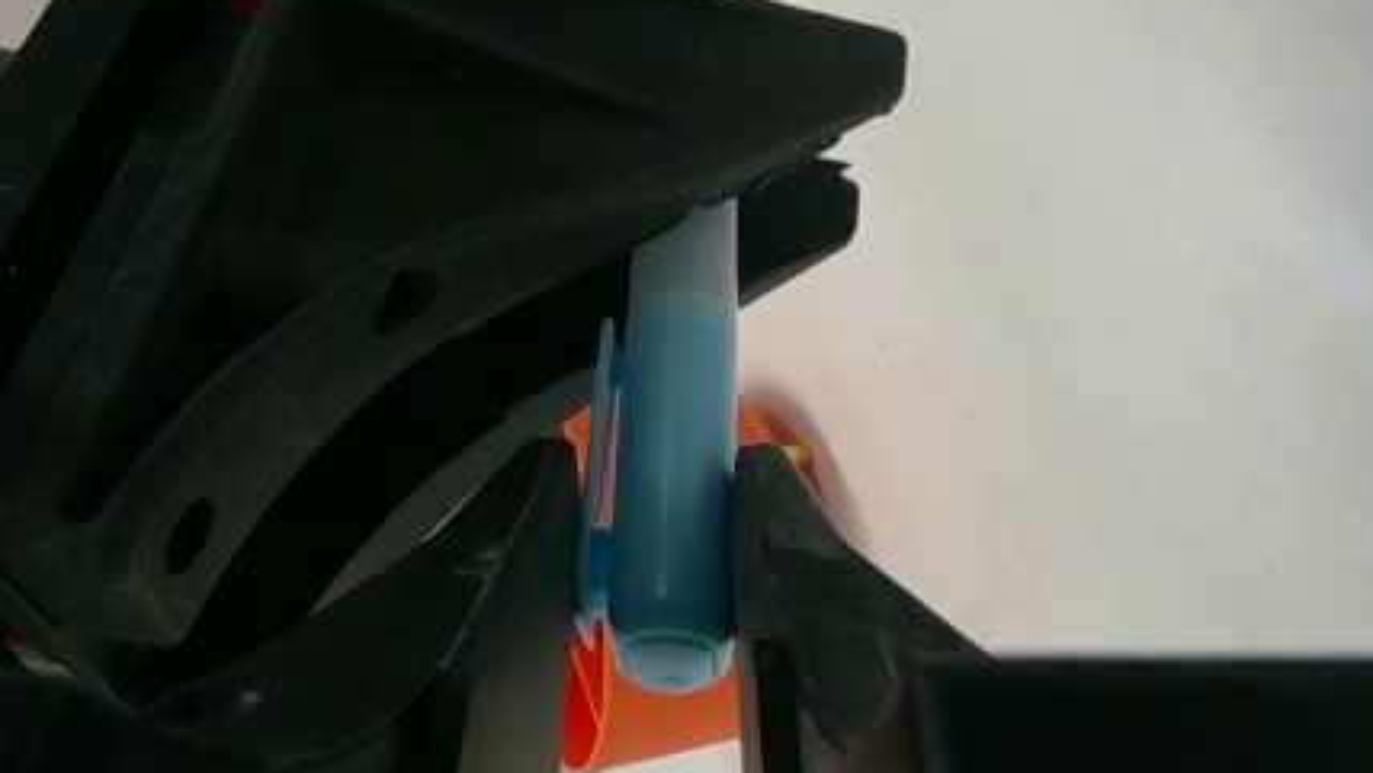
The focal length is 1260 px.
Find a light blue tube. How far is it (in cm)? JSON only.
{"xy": [668, 572], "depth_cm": 14.0}
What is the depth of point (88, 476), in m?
0.12
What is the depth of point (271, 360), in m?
0.12
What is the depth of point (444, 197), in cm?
14.9
